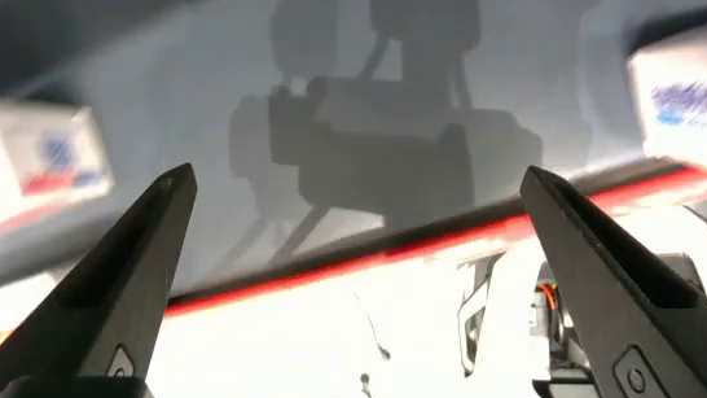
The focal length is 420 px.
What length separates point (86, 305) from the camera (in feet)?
0.26

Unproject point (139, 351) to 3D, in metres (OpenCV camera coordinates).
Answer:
(-0.047, 0.033, 0.090)

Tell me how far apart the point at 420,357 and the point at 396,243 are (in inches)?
36.46

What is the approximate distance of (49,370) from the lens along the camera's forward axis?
65mm

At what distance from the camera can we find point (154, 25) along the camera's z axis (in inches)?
7.76

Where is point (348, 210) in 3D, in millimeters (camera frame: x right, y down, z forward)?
(-2, 5, 190)

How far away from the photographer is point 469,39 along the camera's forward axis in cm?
17.3

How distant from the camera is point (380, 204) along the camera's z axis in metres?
0.19

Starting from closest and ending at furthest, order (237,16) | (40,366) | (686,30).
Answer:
(40,366)
(686,30)
(237,16)

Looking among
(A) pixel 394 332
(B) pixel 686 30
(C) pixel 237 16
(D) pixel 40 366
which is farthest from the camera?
(A) pixel 394 332

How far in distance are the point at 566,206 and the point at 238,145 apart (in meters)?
0.14

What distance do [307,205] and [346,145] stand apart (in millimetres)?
32

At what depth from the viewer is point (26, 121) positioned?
17.9cm

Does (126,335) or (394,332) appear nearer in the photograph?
(126,335)

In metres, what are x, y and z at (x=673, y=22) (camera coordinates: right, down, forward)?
(0.116, -0.064, 0.159)

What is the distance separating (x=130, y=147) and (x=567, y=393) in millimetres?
932

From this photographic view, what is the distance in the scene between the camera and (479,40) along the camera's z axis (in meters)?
0.17

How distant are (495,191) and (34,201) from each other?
0.640 ft

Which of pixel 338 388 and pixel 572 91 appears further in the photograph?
pixel 338 388

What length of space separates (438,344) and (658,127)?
37.18 inches

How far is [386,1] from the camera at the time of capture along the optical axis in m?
0.18

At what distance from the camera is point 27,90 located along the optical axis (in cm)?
21.4

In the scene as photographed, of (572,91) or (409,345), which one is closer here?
(572,91)
